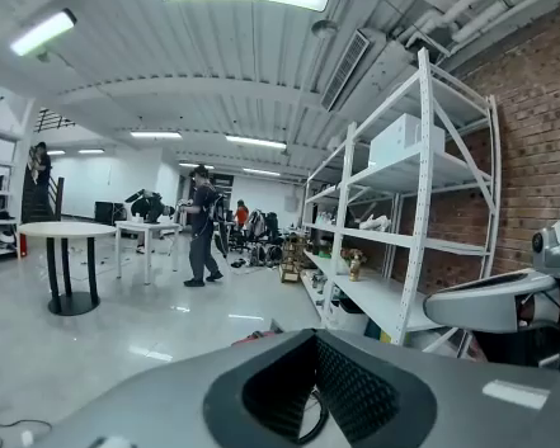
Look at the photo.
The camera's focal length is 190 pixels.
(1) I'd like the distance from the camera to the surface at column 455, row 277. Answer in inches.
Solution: Its depth is about 37.4 in.
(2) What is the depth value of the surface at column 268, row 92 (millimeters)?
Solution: Approximately 2494 mm.
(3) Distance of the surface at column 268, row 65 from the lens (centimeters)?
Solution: I'd say 211.4 cm.
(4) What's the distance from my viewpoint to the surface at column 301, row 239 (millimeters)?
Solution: 3470 mm, roughly.
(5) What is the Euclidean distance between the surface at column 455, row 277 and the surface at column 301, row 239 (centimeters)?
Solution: My estimate is 264.6 cm.
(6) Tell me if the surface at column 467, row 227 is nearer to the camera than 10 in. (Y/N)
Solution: N
